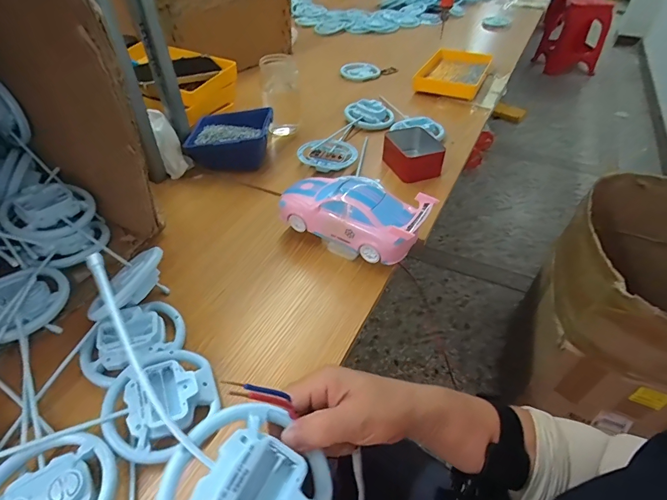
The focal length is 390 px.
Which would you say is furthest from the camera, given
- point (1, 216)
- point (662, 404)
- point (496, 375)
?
point (496, 375)

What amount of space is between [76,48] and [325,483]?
1.538 ft

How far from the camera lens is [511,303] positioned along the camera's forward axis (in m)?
1.37

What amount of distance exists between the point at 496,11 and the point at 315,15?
54.2cm

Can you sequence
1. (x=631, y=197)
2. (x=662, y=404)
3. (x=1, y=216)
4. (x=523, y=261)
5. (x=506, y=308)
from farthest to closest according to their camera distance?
(x=523, y=261), (x=506, y=308), (x=631, y=197), (x=662, y=404), (x=1, y=216)

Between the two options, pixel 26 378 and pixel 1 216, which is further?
pixel 1 216

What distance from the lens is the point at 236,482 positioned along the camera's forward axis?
224mm

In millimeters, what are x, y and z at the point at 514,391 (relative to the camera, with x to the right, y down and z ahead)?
(534, 417, 1151)

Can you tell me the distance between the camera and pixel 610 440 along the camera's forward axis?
1.122 feet

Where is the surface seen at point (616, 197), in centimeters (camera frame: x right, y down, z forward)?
(72.9, -13.4, 100.3)

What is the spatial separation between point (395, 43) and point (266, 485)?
48.09 inches

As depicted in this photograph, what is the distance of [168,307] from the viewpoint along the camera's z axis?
45.9 cm

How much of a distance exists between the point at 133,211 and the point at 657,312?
85.8 cm

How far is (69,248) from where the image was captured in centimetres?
49.4

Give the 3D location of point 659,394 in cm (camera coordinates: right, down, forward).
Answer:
(65.5, 29.0, 78.3)

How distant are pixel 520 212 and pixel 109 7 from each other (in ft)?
5.26

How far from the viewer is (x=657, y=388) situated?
774 mm

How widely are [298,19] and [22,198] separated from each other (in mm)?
1052

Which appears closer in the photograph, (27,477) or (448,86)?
(27,477)

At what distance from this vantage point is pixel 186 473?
345 millimetres

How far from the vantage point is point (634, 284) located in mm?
1136

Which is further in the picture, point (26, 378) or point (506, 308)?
point (506, 308)

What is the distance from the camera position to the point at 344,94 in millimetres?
1063
